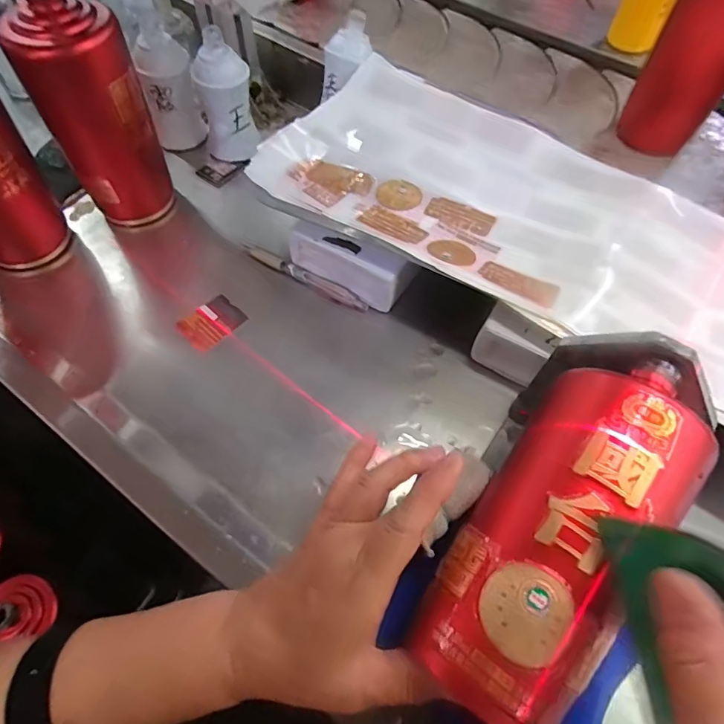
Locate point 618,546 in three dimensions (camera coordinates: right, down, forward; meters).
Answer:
(0.109, 0.078, 0.202)

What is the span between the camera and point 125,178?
1.427 feet

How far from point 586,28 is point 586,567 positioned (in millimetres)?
688

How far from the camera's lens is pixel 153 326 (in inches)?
19.48

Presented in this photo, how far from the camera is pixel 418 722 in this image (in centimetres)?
26.1

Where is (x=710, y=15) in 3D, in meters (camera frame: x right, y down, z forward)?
(0.300, -0.297, 0.409)

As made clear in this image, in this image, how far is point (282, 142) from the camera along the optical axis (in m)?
0.440

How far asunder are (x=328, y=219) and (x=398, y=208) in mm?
63

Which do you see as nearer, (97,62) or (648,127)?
(97,62)

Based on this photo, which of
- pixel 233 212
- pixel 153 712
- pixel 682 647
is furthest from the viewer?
pixel 233 212

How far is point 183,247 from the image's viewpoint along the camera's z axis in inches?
19.87

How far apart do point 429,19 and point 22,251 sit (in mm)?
563

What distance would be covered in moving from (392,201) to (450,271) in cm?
10.1

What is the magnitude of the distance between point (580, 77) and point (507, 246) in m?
0.318

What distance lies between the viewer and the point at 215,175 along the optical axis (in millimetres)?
517

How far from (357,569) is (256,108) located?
52.2cm

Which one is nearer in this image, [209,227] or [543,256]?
[543,256]

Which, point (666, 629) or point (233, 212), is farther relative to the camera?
point (233, 212)

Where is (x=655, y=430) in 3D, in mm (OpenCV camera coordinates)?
(135, 31, 219)

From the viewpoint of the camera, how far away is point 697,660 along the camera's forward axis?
165mm

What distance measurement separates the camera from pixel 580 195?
16.64 inches

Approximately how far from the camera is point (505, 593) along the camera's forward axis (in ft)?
0.682

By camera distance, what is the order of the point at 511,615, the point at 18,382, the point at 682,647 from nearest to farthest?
the point at 682,647, the point at 511,615, the point at 18,382
